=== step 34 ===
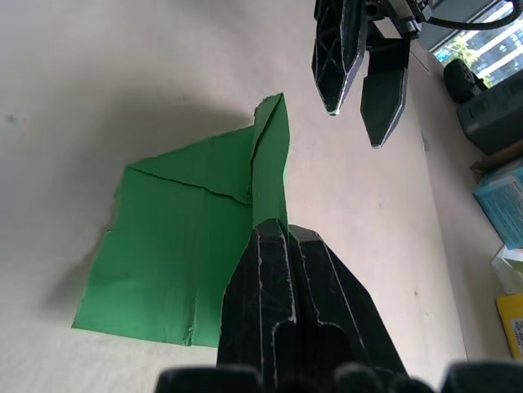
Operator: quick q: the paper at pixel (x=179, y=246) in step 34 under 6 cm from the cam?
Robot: No
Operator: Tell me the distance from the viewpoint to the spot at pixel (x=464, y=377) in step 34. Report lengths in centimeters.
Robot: 4.4 cm
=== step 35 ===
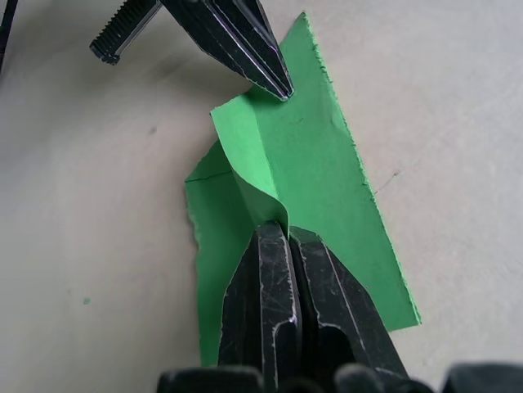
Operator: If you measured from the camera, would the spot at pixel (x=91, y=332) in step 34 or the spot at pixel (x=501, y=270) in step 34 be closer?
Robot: The spot at pixel (x=91, y=332) in step 34
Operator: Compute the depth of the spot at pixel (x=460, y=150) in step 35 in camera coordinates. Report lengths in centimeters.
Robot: 11.0 cm
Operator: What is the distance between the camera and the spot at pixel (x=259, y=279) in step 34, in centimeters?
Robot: 6.6 cm
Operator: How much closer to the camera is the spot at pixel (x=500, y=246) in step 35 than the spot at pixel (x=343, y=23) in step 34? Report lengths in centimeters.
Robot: 5.9 cm
